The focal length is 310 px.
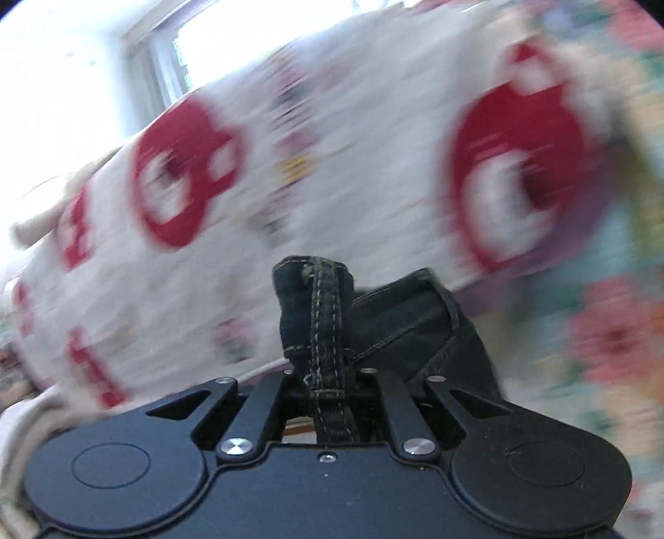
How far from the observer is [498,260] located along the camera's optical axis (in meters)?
0.277

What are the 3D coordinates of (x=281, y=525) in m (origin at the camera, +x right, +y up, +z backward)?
(-0.007, -0.038, -0.037)

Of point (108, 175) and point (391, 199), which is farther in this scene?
point (108, 175)

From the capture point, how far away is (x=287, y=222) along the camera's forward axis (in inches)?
13.80

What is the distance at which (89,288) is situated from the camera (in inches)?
18.75

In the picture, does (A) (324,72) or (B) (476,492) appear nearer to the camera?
(B) (476,492)

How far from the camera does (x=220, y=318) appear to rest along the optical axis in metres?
0.423

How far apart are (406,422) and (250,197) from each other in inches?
13.24

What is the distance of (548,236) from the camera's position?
252mm

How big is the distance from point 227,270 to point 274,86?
240 mm

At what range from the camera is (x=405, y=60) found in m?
0.258

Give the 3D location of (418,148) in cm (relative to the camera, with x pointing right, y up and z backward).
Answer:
(9.1, 13.5, -28.1)

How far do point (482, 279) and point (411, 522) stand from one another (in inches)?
11.60

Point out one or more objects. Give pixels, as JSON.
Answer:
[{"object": "bright window", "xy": [248, 37]}, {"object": "jeans", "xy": [317, 314]}, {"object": "denim", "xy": [415, 327]}, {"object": "floral quilt", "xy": [613, 331]}]

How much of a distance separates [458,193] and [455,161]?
0.104 ft

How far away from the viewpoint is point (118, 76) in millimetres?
1814

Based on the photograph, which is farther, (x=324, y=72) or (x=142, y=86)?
(x=142, y=86)

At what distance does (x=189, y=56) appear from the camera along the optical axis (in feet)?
6.453
